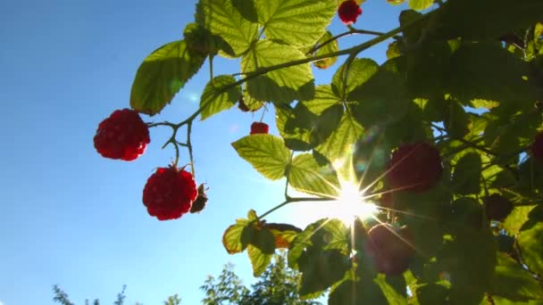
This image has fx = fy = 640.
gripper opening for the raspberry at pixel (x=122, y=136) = 0.020 m
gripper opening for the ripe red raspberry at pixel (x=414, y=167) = 0.019 m
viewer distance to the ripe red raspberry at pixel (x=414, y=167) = 0.209 m
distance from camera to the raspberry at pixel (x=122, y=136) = 0.247 m
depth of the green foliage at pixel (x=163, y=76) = 0.237 m
